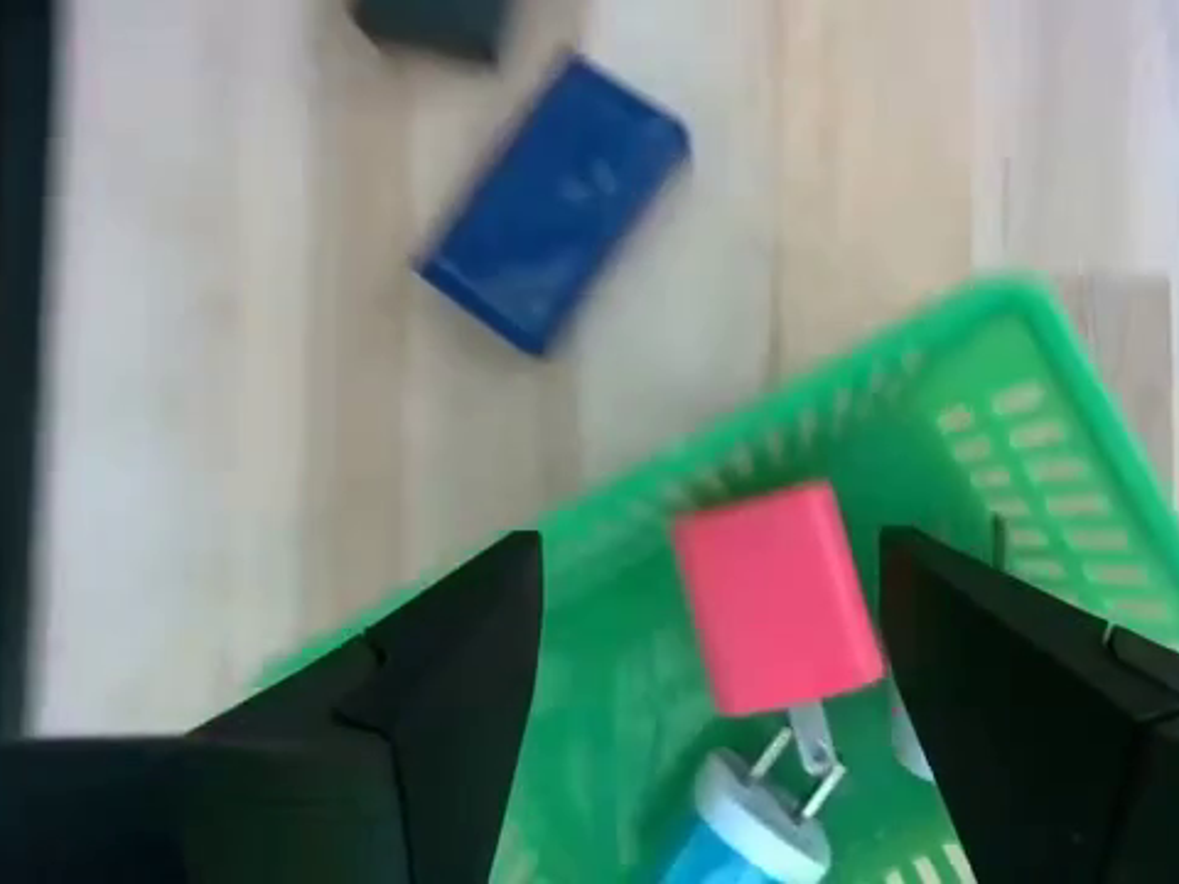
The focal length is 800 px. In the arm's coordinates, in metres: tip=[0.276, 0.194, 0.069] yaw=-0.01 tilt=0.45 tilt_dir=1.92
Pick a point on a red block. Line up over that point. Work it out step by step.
Red block: pixel (777, 597)
Where the gripper would land: (747, 542)
Error right in the picture ≈ 0.006 m
Error up in the picture ≈ -0.011 m
Picture right, in the arm's axes = (cos(yaw), sin(yaw)) = (cos(-0.01), sin(-0.01)) = (1.000, -0.010)
Picture up, in the arm's axes = (-sin(yaw), cos(yaw)) = (0.010, 1.000)
Move = error right × picture right + error up × picture up = 0.006 × (1.000, -0.010) + (-0.011) × (0.010, 1.000) = (0.006, -0.011) m
Goal = tip + move = (0.276, 0.194) + (0.006, -0.011) = (0.282, 0.183) m
Distance to move = √(0.006² + (-0.011)²) = 0.013 m
Lined up before moving (within 0.02 m)? 0.013 < 0.02, so yes
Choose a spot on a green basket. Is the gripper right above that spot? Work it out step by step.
Green basket: pixel (1025, 467)
Where the gripper would land: (747, 542)
Error right in the picture ≈ 0.054 m
Error up in the picture ≈ 0.015 m
Picture right, in the arm's axes = (cos(yaw), sin(yaw)) = (cos(-0.01), sin(-0.01)) = (1.000, -0.010)
Picture up, in the arm's axes = (-sin(yaw), cos(yaw)) = (0.010, 1.000)
Move = error right × picture right + error up × picture up = 0.054 × (1.000, -0.010) + 0.015 × (0.010, 1.000) = (0.054, 0.014) m
Goal = tip + move = (0.276, 0.194) + (0.054, 0.014) = (0.330, 0.208) m
Distance to move = √(0.054² + 0.014²) = 0.056 m
Lined up (within 0.02 m)? 0.056 ≥ 0.02, so no
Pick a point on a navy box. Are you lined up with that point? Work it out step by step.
Navy box: pixel (553, 202)
Where the gripper would land: (747, 542)
Error right in the picture ≈ -0.045 m
Error up in the picture ≈ 0.076 m
Picture right, in the arm's axes = (cos(yaw), sin(yaw)) = (cos(-0.01), sin(-0.01)) = (1.000, -0.010)
Picture up, in the arm's axes = (-sin(yaw), cos(yaw)) = (0.010, 1.000)
Move = error right × picture right + error up × picture up = -0.045 × (1.000, -0.010) + 0.076 × (0.010, 1.000) = (-0.044, 0.076) m
Goal = tip + move = (0.276, 0.194) + (-0.044, 0.076) = (0.232, 0.270) m
Distance to move = √((-0.044)² + 0.076²) = 0.088 m
Lined up (within 0.02 m)? 0.088 ≥ 0.02, so no
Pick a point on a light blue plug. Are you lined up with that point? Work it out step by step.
Light blue plug: pixel (745, 823)
Where the gripper would land: (747, 542)
Error right in the picture ≈ -0.001 m
Error up in the picture ≈ -0.061 m
Picture right, in the arm's axes = (cos(yaw), sin(yaw)) = (cos(-0.01), sin(-0.01)) = (1.000, -0.010)
Picture up, in the arm's axes = (-sin(yaw), cos(yaw)) = (0.010, 1.000)
Move = error right × picture right + error up × picture up = -0.001 × (1.000, -0.010) + (-0.061) × (0.010, 1.000) = (-0.002, -0.061) m
Goal = tip + move = (0.276, 0.194) + (-0.002, -0.061) = (0.274, 0.133) m
Distance to move = √((-0.002)² + (-0.061)²) = 0.061 m
Lined up (within 0.02 m)? 0.061 ≥ 0.02, so no
